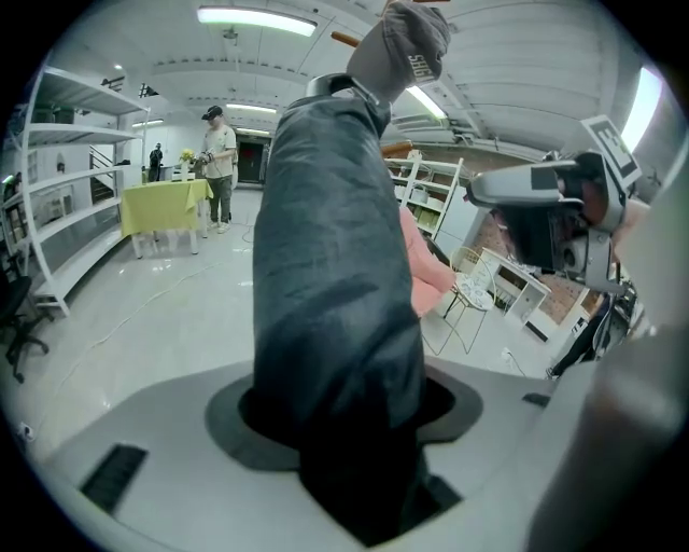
The z-distance from the camera to pixel [470, 150] is 7.0 ft.
Measured in 3D, the distance from pixel [214, 281] to pixel [412, 161] is 12.1 ft.
Looking through the camera, pixel [214, 281] is about 3.7 ft away.
The front-to-back separation from pixel [459, 347] back to pixel [432, 228] is 5.2 ft.
From where the picture was taken, pixel [459, 156] is about 7.7 ft away.
The camera's distance to pixel [412, 161] comes out to 8.8 ft.
